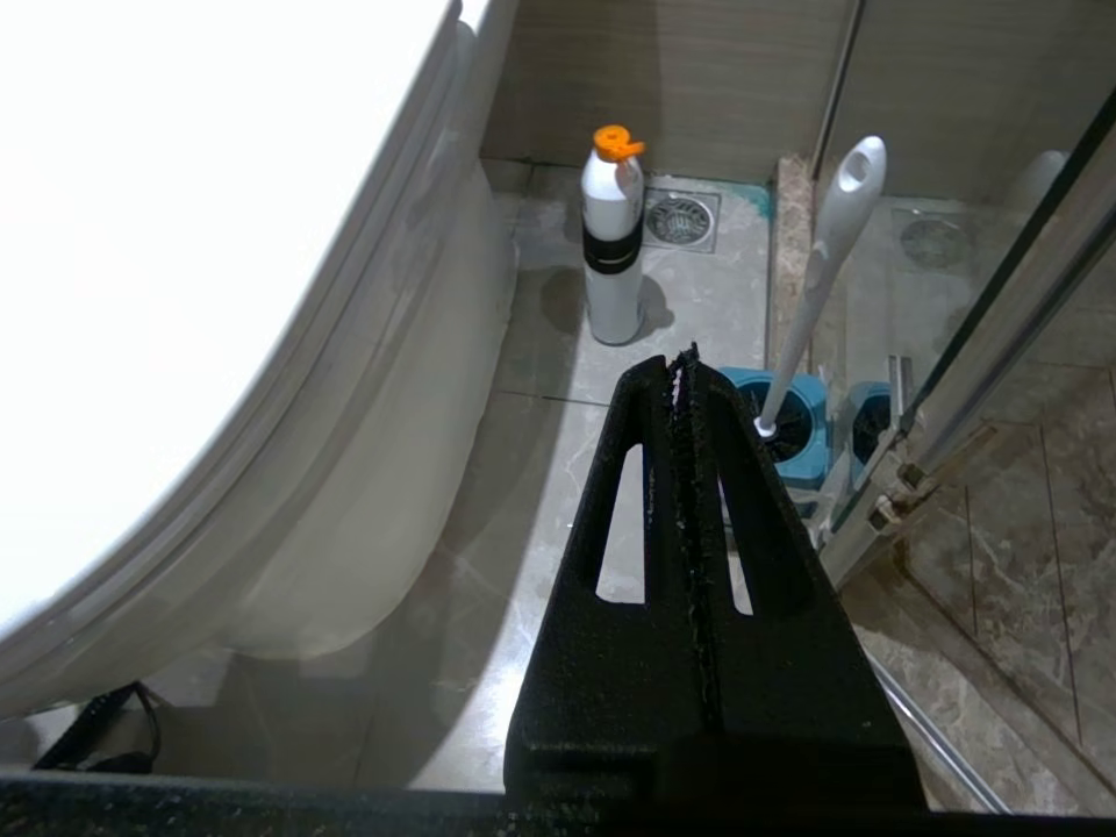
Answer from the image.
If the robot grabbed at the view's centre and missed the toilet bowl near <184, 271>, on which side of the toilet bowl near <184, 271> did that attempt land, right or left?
right
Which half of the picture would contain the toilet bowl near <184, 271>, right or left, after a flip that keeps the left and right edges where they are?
left
